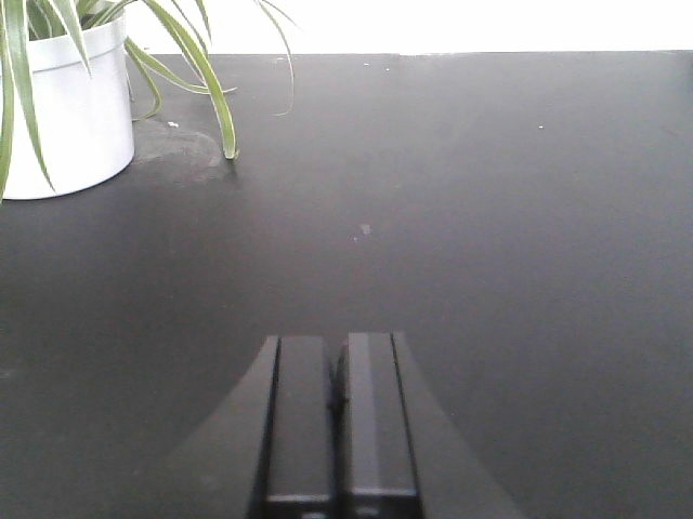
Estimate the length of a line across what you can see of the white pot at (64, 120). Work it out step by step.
Physical size ≈ 12.7 cm
Edge pixels: (59, 37), (70, 191)
Size in the image = √((70 - 59)² + (191 - 37)²) = 154 px
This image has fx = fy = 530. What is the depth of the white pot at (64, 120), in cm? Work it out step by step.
Distance from the camera = focal length × physical size / size in the image = 530 × 12.7 / 154 = 43.7 cm
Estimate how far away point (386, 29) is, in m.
0.792
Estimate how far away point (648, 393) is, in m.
0.276
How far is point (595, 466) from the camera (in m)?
0.243
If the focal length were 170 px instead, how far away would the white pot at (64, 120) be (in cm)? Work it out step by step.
Distance from the camera = focal length × physical size / size in the image = 170 × 12.7 / 154 = 14.0 cm
